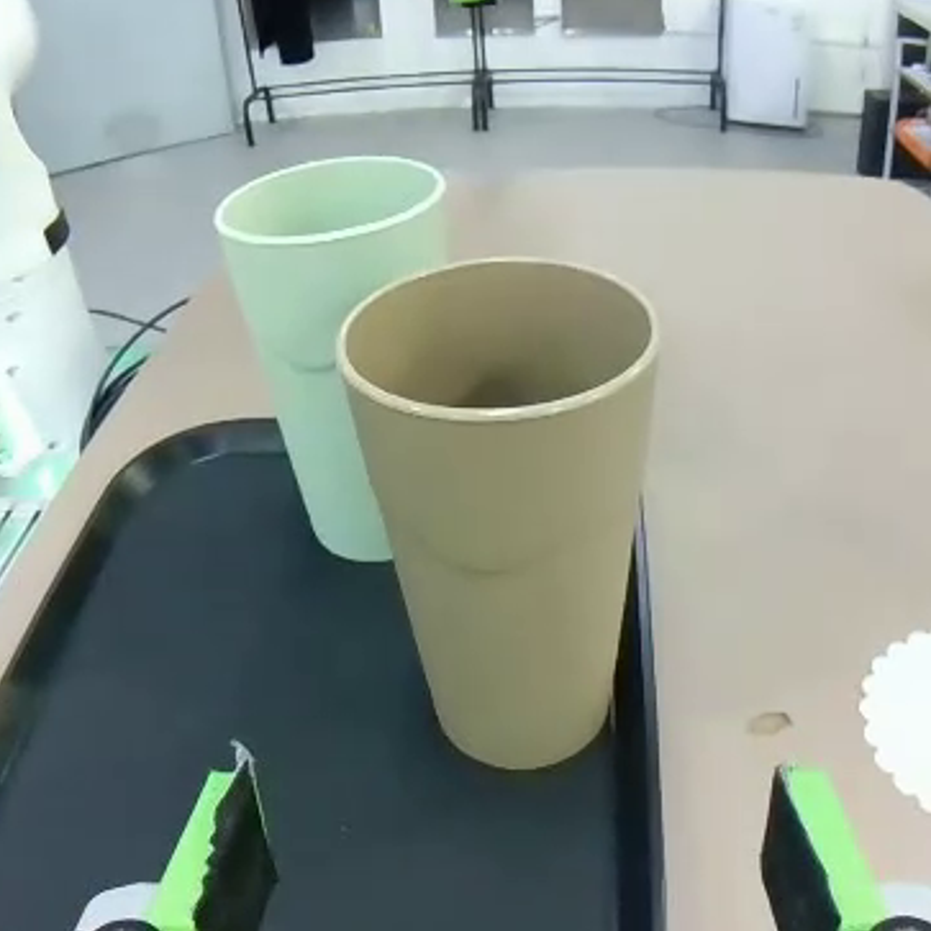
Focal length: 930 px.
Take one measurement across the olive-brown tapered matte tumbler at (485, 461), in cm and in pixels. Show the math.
Physical size: about 16.1 cm
Opposite edges: (451, 740), (510, 258)
Size in the image = sqrt((510 - 451)^2 + (740 - 258)^2) = 486 px
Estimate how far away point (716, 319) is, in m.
0.56
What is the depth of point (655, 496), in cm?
43.3
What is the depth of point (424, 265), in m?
0.32
